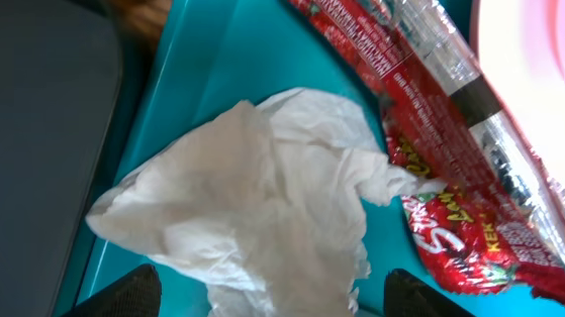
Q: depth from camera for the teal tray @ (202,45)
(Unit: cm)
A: About 11.4 centimeters.
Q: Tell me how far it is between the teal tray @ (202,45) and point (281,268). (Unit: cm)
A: About 7.9 centimeters.
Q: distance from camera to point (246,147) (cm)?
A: About 10.3 centimeters.
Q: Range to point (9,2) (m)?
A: About 0.117 meters.
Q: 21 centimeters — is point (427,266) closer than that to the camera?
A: Yes.
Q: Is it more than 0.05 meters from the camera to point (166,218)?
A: Yes.
